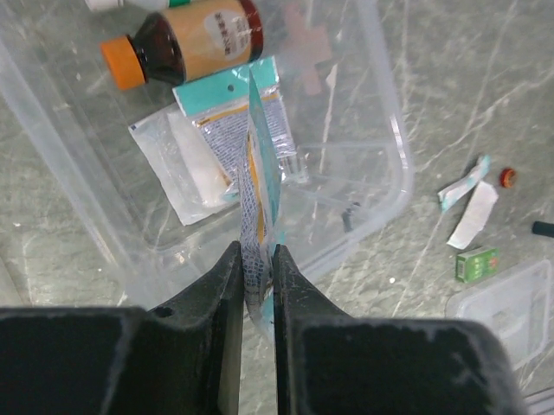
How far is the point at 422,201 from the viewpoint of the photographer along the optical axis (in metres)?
0.38

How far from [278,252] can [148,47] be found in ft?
0.51

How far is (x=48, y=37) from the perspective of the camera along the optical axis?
0.21 metres

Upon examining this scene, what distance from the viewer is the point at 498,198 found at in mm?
445

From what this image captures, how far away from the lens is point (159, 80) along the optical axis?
0.22 meters

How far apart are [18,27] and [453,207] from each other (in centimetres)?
43.5

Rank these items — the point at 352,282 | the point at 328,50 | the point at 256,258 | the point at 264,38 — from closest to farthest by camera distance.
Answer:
the point at 256,258, the point at 328,50, the point at 264,38, the point at 352,282

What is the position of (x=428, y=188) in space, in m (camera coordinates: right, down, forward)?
(0.172, -0.025, 0.382)

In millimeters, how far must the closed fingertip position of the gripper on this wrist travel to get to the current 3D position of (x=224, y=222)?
140

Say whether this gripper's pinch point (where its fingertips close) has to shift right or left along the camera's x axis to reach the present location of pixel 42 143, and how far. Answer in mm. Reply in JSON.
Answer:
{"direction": "left", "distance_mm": 84}

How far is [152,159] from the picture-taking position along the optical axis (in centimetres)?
24.5

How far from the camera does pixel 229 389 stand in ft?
0.29

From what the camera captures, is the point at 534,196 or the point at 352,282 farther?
the point at 534,196

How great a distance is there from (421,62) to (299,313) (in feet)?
1.16

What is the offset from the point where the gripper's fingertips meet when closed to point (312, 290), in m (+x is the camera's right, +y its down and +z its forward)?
(0.008, 0.003, -0.058)

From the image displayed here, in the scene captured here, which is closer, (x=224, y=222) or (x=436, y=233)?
(x=224, y=222)

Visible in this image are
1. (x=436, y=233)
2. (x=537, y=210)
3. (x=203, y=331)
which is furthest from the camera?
(x=537, y=210)

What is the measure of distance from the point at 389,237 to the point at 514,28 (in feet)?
0.98

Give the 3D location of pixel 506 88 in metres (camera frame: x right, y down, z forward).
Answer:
(0.285, -0.150, 0.414)

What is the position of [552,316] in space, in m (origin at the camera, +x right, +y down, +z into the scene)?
(0.473, 0.183, 0.573)

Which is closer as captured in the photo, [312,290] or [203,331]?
[203,331]

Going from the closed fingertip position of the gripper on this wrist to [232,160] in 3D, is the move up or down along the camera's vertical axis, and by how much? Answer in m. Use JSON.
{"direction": "up", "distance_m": 0.053}

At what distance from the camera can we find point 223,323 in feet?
0.25

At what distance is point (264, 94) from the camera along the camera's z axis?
0.24 metres

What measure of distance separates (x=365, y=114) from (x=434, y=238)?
0.26m

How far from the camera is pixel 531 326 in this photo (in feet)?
1.59

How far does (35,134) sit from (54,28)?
0.451 ft
